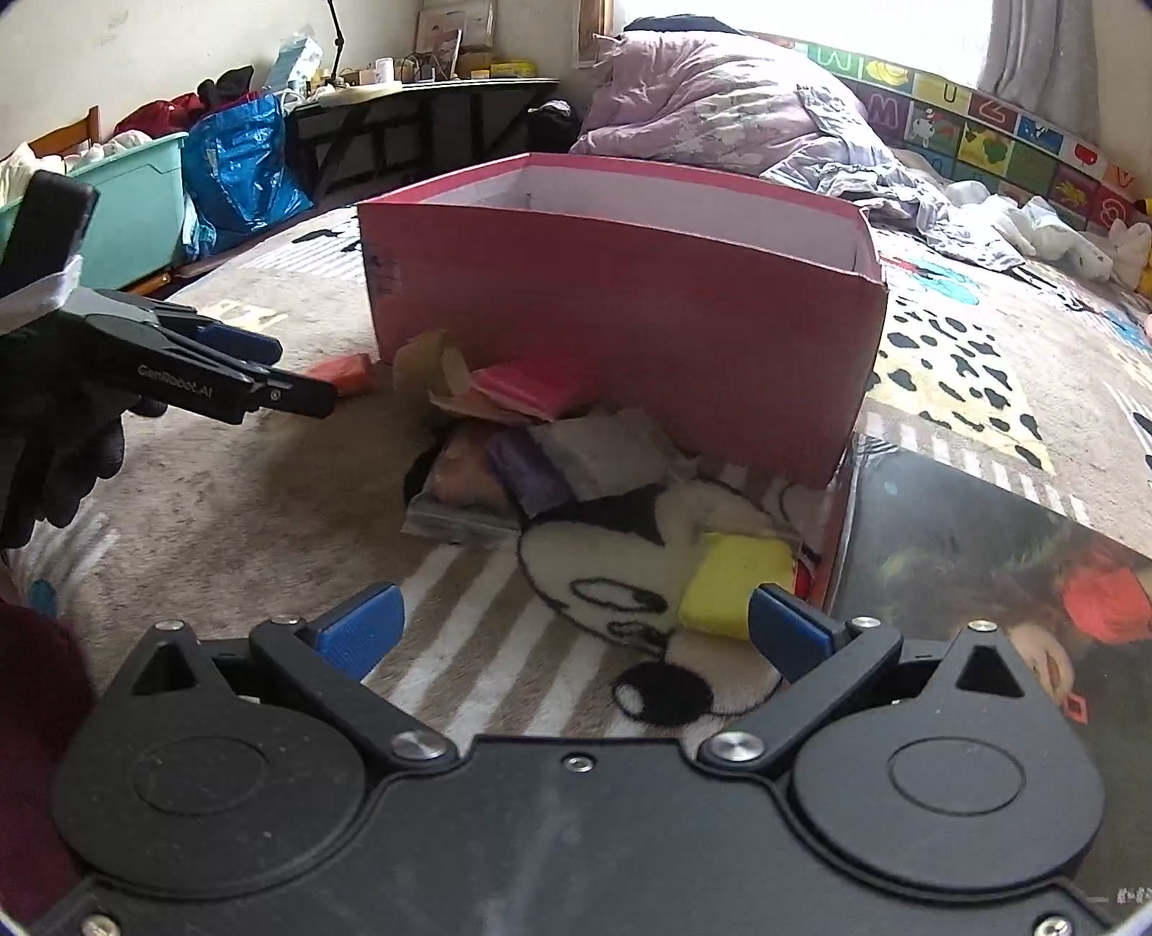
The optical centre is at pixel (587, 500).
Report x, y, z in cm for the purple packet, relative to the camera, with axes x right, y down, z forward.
(-1.7, 0.8, 21.8)
